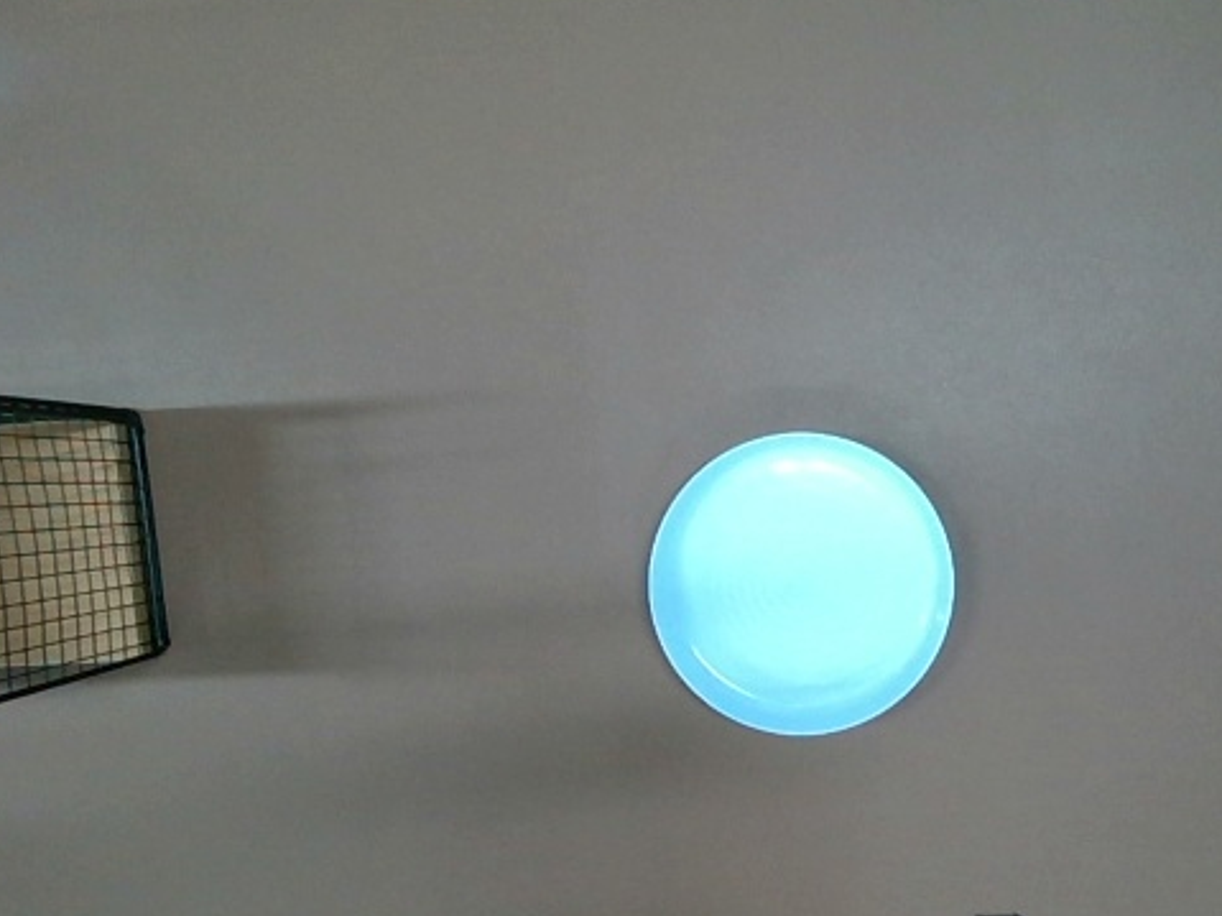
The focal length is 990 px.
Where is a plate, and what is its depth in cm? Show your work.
Position in the image: (802, 583)
Edge pixels: (649, 584), (955, 584)
Size in the image = 955 - 649 = 306 px
Actual size ≈ 18.6 cm
Depth = focal length * actual size / size in the image = 990 * 18.6 / 306 = 60.2 cm
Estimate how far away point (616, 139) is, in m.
0.589
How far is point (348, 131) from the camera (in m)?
0.598
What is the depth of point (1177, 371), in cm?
58.5
